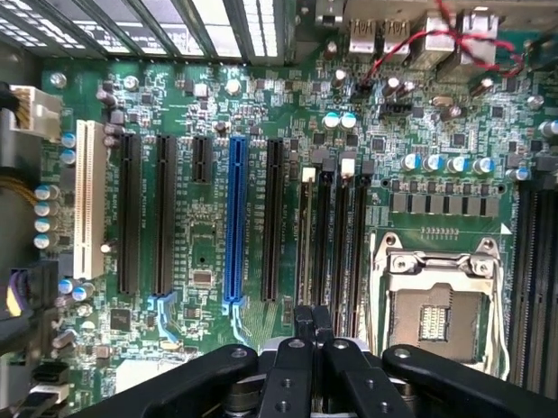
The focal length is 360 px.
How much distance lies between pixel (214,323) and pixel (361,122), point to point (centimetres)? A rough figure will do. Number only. 14
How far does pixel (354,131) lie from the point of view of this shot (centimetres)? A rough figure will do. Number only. 20
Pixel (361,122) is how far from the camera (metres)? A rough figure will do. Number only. 0.20
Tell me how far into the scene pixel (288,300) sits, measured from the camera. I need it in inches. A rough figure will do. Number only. 8
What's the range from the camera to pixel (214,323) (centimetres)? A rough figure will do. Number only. 20
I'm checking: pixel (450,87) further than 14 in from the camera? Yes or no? No
